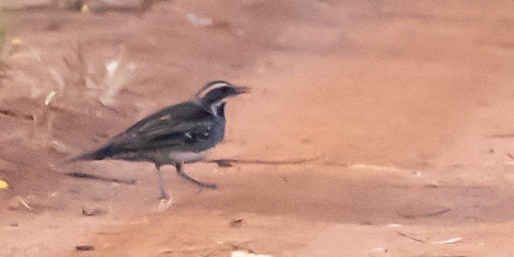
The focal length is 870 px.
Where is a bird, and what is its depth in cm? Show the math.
Position in the image: (174, 133)
Edge pixels: (71, 161), (248, 91)
Apparent size = √((248 - 71)² + (161 - 91)²) = 190 px
True size ≈ 20.5 cm
Depth = focal length · true size / apparent size = 870 · 20.5 / 190 = 93.9 cm
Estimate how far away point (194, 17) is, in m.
1.05
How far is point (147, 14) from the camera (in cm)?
105.9
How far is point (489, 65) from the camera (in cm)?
100.0
